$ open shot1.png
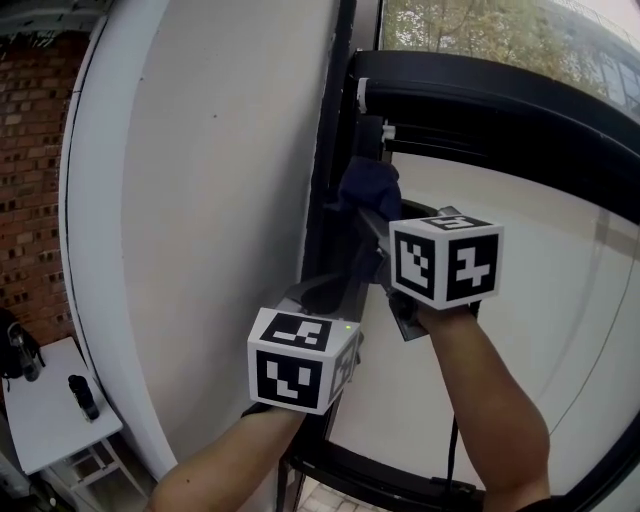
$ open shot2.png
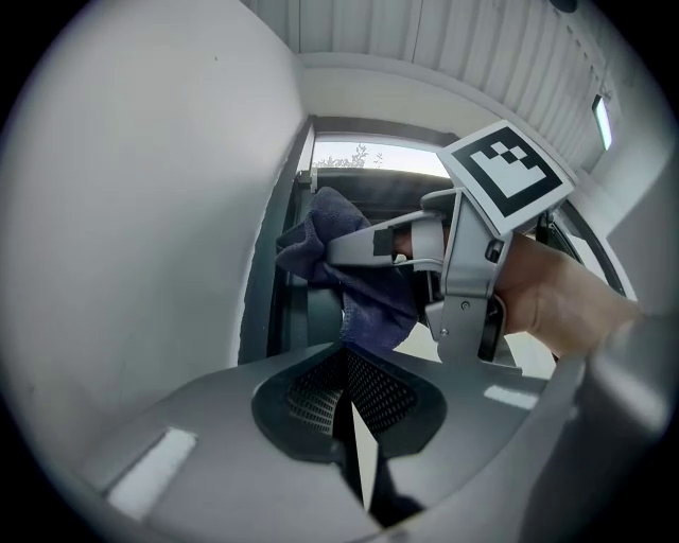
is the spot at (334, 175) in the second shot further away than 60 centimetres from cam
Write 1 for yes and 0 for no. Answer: 0
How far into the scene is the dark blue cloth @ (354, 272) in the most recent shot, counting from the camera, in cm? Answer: Roughly 14.1 centimetres.
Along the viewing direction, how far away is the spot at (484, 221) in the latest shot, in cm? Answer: 6.7 centimetres or so.
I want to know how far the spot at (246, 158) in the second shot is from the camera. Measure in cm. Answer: That's 15.1 centimetres.
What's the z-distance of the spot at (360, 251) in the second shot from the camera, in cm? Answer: It's roughly 12.6 centimetres from the lens.
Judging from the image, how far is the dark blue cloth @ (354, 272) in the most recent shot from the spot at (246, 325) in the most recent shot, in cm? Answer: Around 10.6 centimetres.
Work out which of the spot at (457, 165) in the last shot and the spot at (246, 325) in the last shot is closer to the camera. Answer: Pretty sure it's the spot at (457, 165) in the last shot.
